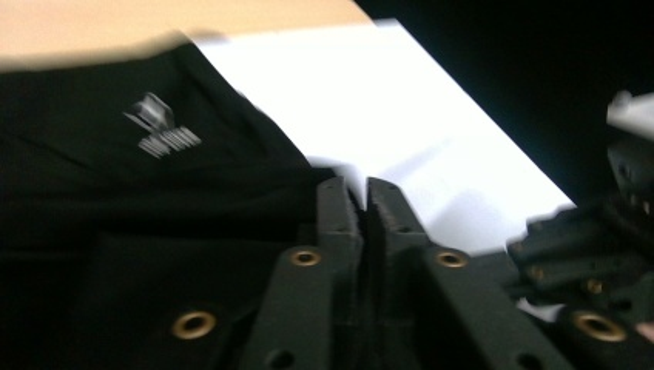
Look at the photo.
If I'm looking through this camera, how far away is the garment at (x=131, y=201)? around 16.7 centimeters
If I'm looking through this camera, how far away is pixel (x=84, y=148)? around 17.2 centimeters
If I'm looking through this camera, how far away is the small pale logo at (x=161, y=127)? around 19.1 centimeters
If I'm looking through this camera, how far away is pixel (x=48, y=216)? around 14.9 centimeters
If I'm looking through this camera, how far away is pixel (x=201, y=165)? around 19.1 centimeters
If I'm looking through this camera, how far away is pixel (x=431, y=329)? around 6.5 centimeters
